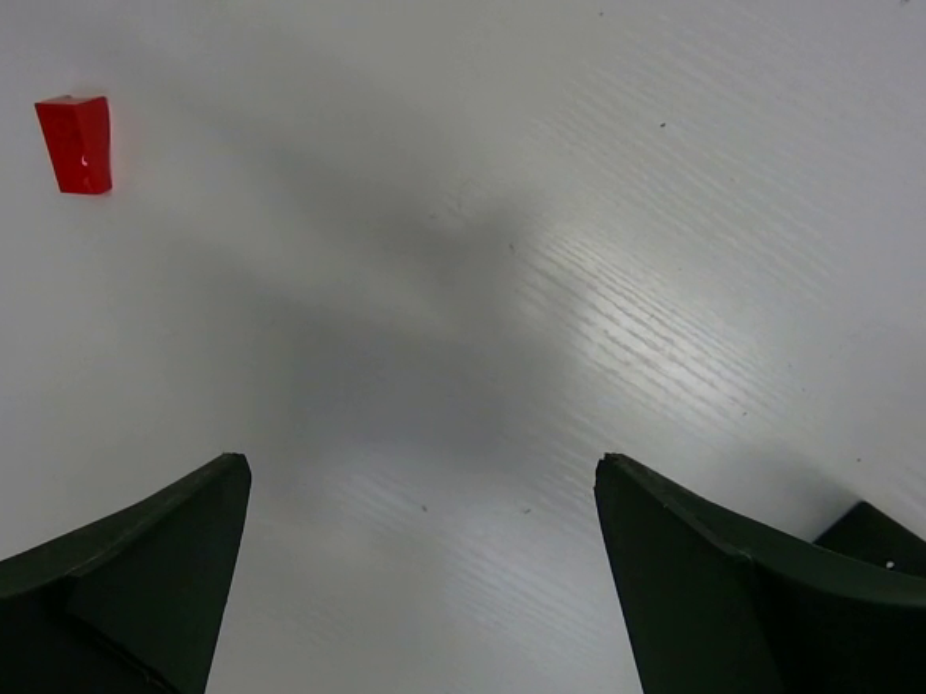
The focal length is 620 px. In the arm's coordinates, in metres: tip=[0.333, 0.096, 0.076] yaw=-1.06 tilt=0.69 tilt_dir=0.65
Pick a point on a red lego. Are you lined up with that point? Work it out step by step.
Red lego: at (75, 124)
Where the gripper would land if it went straight down: (449, 392)
Gap right in the image ≈ -0.132 m
Gap up in the image ≈ 0.098 m
Image right, in the arm's axes = (cos(yaw), sin(yaw)) = (cos(-1.06), sin(-1.06)) = (0.489, -0.872)
Image up, in the arm's axes = (-sin(yaw), cos(yaw)) = (0.872, 0.489)
Move = gap right × image right + gap up × image up = -0.132 × (0.489, -0.872) + 0.098 × (0.872, 0.489) = (0.021, 0.163) m
Goal = tip + move = (0.333, 0.096) + (0.021, 0.163) = (0.354, 0.259) m
Length of the move = √(0.021² + 0.163²) = 0.164 m
Lined up (within 0.02 m)? 0.164 ≥ 0.02, so no
